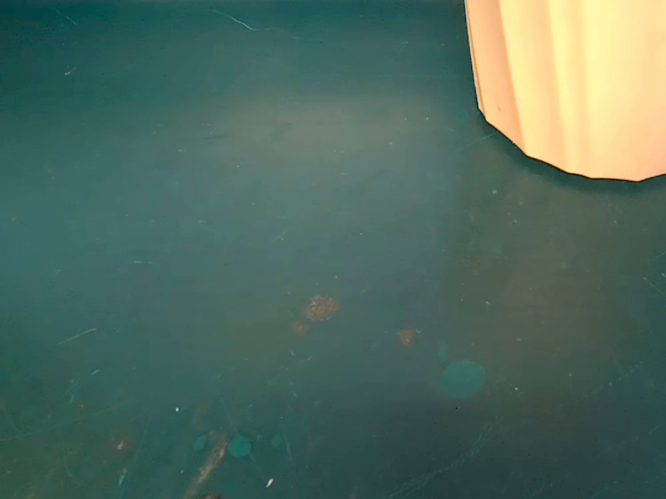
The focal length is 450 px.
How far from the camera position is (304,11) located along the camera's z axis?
0.377 m

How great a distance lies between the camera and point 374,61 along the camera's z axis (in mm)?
319

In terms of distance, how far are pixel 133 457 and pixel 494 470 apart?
5.12 inches

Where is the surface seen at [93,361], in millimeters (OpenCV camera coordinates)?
(-94, 43, 210)

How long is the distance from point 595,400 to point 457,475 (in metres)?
0.060

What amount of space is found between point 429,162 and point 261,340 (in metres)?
0.127

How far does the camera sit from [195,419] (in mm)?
184

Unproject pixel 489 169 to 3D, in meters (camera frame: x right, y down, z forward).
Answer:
(0.088, -0.042, 0.238)

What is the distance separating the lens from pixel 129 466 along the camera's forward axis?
7.01 inches

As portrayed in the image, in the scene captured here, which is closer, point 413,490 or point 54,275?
point 413,490

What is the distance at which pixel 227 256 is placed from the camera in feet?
0.762

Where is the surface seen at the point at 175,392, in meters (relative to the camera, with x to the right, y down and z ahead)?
(-0.058, 0.053, 0.193)

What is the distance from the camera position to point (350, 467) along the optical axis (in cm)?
15.9

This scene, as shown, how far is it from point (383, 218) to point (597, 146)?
111 mm

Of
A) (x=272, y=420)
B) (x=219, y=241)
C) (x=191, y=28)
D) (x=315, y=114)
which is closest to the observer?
(x=272, y=420)

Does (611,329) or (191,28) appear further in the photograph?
(191,28)

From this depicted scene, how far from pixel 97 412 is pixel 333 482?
97 mm

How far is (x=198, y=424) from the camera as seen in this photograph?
0.182 metres

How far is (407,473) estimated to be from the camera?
154mm

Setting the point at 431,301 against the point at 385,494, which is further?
the point at 431,301

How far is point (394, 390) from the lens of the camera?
173mm

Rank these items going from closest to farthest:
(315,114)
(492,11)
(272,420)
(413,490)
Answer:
(413,490), (272,420), (492,11), (315,114)

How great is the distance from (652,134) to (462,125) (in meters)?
0.108
